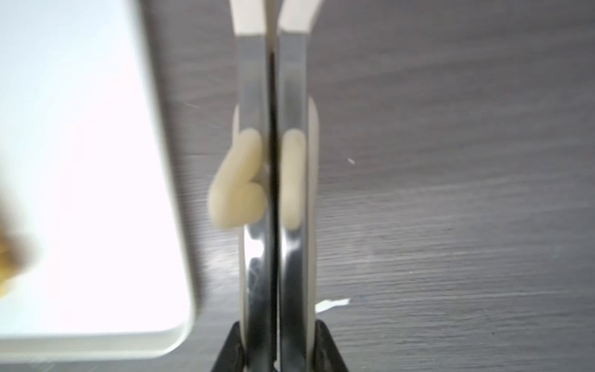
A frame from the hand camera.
What depth does the camera see the spot at (x=405, y=69) at? Measure in cm. Just the number. -> 14.3
What depth does the camera see the spot at (x=92, y=366) at? Measure in cm. Just the number. -> 19.0
What depth does the camera see the spot at (x=390, y=123) at? Measure in cm. Just the number. -> 14.9
